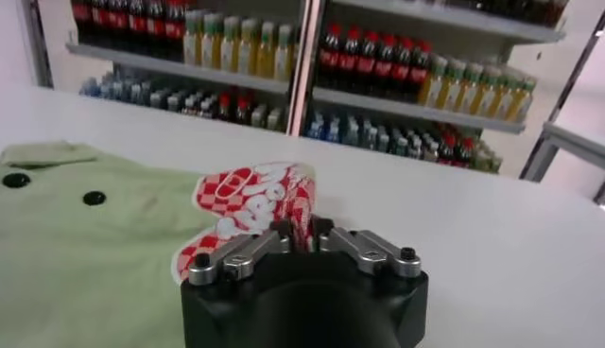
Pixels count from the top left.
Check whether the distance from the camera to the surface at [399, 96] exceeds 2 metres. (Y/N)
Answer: N
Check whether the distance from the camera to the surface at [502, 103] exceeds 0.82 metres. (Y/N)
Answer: Y
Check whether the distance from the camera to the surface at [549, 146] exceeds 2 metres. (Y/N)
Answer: N
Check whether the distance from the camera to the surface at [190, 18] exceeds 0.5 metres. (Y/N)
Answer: Y
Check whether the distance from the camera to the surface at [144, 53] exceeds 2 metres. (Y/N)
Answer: N
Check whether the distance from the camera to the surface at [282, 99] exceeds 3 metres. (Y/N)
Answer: N
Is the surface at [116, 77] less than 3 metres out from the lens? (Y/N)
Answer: Y
